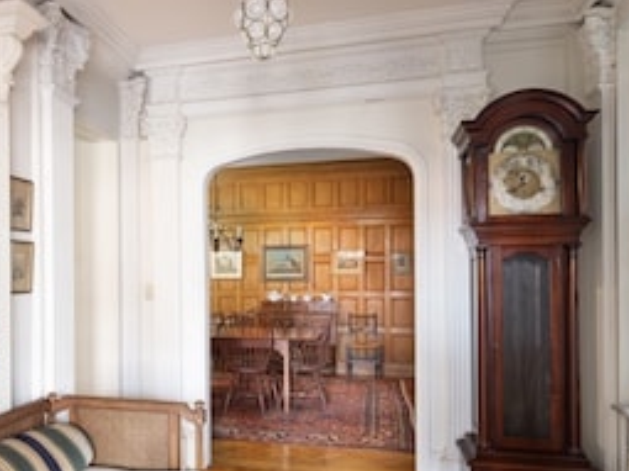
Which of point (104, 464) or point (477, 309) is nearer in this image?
point (104, 464)

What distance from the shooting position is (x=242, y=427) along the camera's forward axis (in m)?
5.80

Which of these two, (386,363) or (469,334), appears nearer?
(469,334)

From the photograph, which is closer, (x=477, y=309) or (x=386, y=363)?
(x=477, y=309)

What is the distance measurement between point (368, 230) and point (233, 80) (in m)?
5.00

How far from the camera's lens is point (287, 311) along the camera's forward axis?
8804 mm

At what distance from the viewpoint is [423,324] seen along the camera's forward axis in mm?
4405

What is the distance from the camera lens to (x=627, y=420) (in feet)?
12.2

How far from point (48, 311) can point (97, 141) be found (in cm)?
200

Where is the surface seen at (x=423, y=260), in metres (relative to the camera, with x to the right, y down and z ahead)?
(0.66, 0.19, 4.44)

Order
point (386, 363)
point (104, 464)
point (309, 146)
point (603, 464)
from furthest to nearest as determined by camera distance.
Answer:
point (386, 363) > point (309, 146) > point (603, 464) > point (104, 464)

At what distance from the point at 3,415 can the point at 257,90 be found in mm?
2940

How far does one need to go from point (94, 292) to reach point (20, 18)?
2.38 m

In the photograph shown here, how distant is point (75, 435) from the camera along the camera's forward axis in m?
2.79

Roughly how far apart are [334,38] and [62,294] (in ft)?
8.21

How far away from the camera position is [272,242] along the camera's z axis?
374 inches

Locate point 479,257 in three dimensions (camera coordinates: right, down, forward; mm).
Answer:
(890, 148, 3873)

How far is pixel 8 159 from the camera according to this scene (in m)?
2.83

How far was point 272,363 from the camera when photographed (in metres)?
6.71

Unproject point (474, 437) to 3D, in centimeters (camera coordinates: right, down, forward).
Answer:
(92, 126, 404)

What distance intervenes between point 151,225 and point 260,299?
16.1ft

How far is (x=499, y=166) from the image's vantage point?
12.8ft

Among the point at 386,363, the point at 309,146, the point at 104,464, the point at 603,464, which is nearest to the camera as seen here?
the point at 104,464
